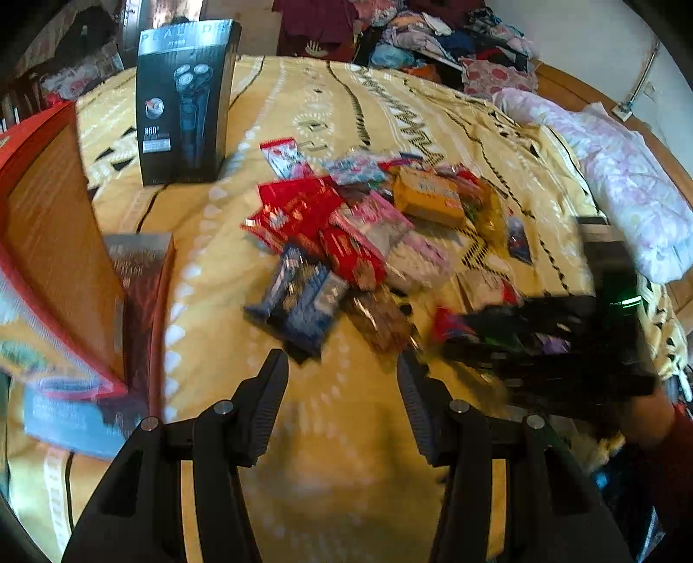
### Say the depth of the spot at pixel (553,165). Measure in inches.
19.4 inches

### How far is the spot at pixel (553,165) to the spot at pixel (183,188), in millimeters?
802 millimeters

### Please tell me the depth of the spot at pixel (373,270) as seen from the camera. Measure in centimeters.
20.6 centimeters

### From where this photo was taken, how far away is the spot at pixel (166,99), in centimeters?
16.5 centimeters

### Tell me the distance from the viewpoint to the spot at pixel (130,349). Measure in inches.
5.0 inches

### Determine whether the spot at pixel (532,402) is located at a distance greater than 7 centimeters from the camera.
yes

